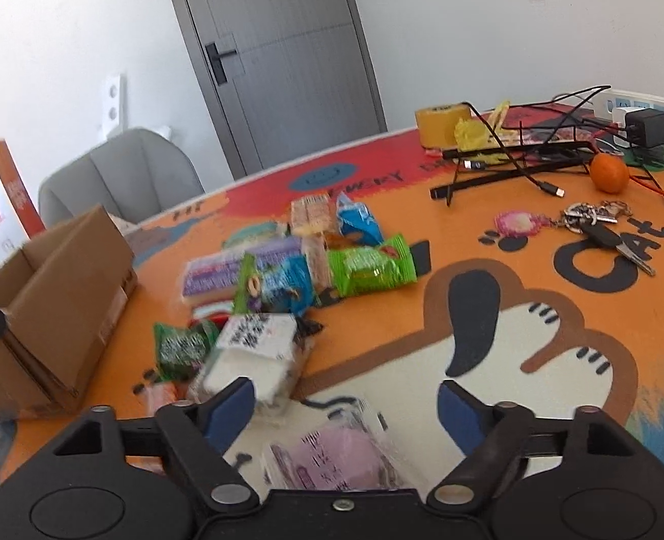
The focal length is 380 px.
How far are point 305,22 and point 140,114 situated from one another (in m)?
0.950

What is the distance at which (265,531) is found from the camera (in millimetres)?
46

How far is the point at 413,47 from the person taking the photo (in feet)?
4.156

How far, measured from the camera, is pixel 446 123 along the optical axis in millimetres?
460

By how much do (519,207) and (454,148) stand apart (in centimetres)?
14.5

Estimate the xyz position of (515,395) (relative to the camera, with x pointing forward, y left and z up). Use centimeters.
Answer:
(16.7, -9.2, -6.2)

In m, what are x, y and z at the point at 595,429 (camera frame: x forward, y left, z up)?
(0.070, -0.065, -0.038)

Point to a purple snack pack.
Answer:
(333, 462)

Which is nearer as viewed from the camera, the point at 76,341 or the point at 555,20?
the point at 76,341

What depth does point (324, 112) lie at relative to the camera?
6.227ft

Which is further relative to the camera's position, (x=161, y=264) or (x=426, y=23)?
(x=426, y=23)

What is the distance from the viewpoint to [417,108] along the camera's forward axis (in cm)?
148.6

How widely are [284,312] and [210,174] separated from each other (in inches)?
72.97

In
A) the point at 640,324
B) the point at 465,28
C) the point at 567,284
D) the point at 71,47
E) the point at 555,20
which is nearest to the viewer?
the point at 640,324

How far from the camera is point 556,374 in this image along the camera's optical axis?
168 mm

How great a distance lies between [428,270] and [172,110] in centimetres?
187.1

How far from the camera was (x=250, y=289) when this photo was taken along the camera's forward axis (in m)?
0.256

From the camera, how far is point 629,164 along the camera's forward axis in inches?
13.23
